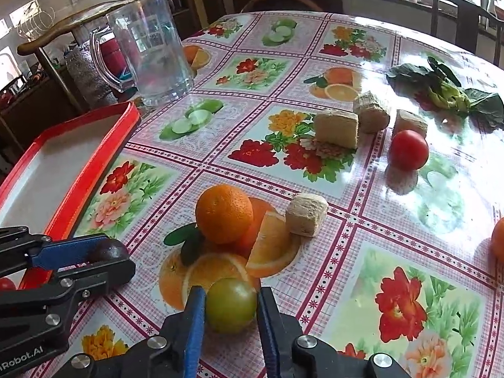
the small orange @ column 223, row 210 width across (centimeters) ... 3.4
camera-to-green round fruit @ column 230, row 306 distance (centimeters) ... 11.2
